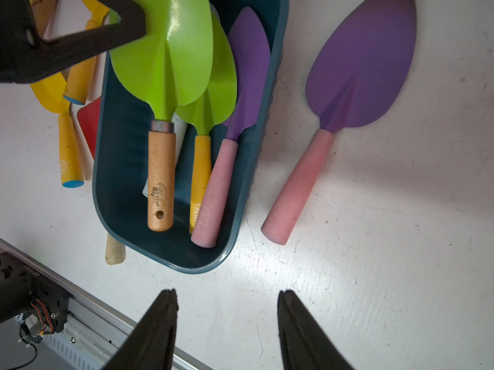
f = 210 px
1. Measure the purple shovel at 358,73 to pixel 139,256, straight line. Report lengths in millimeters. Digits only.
321
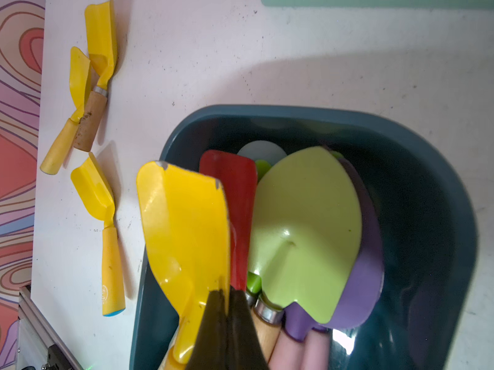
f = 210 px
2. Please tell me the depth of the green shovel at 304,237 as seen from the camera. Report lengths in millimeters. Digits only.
127
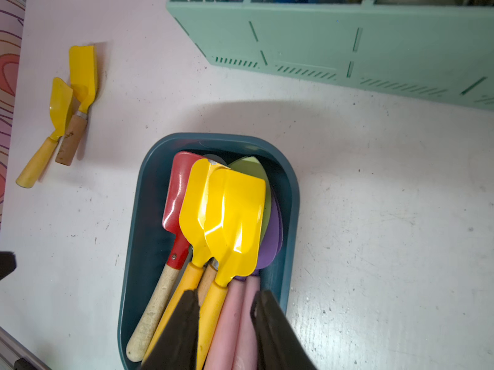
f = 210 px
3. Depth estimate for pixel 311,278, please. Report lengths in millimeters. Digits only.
216
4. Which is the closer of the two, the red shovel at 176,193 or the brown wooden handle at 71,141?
red shovel
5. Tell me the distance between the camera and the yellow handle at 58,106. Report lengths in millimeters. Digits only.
352
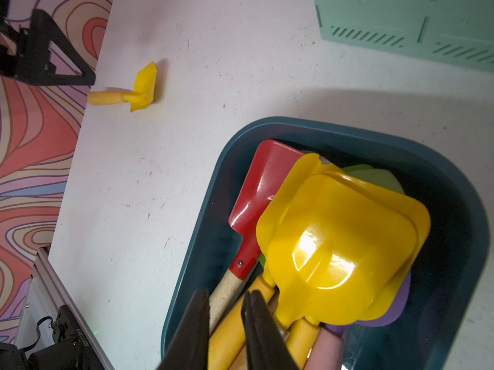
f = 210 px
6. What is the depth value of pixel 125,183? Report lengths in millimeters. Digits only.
358
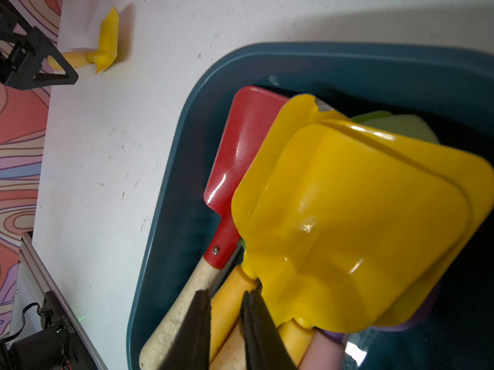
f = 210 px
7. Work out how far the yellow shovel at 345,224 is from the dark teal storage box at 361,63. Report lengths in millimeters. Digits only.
65
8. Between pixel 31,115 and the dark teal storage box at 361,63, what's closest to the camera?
dark teal storage box at 361,63
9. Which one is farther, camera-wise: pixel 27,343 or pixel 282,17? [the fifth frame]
pixel 27,343
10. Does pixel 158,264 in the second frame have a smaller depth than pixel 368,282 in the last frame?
no
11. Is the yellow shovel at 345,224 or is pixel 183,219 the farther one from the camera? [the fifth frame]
pixel 183,219
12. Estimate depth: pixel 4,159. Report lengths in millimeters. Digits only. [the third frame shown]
471
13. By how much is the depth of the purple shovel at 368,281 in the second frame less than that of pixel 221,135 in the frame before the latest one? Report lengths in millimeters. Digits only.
147
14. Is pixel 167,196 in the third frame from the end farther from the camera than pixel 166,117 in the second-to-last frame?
no
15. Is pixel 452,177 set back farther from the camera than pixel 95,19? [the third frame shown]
no
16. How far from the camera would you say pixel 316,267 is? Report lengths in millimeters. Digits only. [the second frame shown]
125
